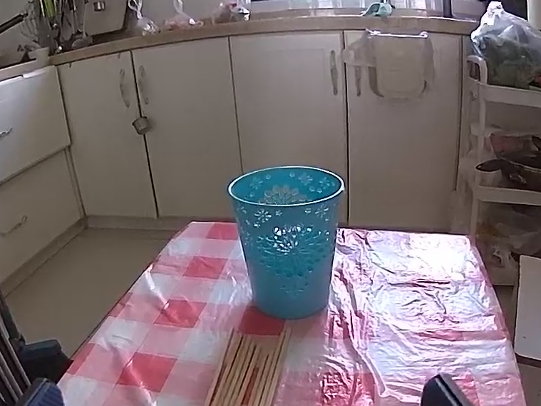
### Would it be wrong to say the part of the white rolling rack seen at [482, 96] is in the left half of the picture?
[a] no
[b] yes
b

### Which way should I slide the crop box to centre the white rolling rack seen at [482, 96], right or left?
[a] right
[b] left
a

